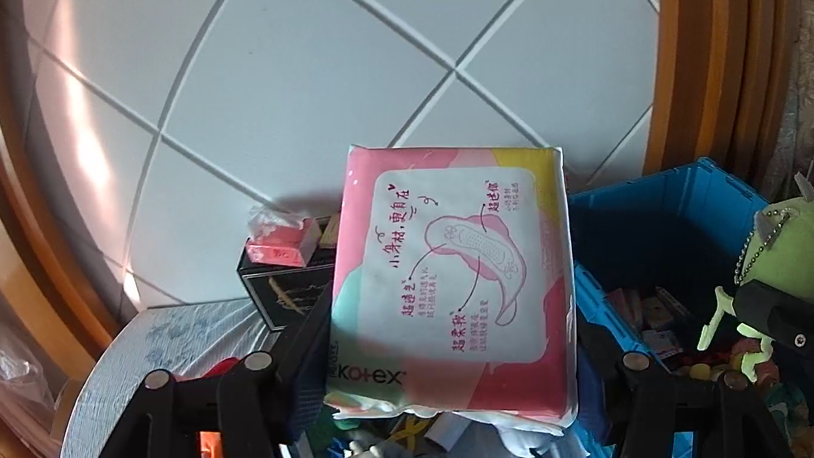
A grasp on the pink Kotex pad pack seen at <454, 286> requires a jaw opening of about 6.4 centimetres.
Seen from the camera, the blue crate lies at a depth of 60.3 centimetres.
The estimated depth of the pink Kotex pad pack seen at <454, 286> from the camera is 9.2 centimetres.
